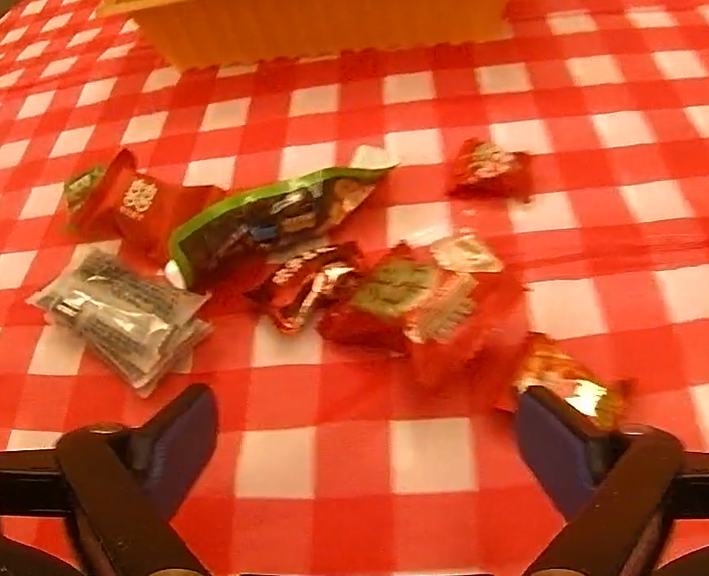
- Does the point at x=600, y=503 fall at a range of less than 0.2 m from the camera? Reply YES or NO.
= YES
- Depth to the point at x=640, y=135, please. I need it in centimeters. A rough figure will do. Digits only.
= 30
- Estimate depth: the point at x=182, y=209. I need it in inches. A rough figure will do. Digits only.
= 12
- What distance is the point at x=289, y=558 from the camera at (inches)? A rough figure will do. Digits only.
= 8
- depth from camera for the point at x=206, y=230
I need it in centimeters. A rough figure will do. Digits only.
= 26
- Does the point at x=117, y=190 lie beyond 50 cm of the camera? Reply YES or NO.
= NO
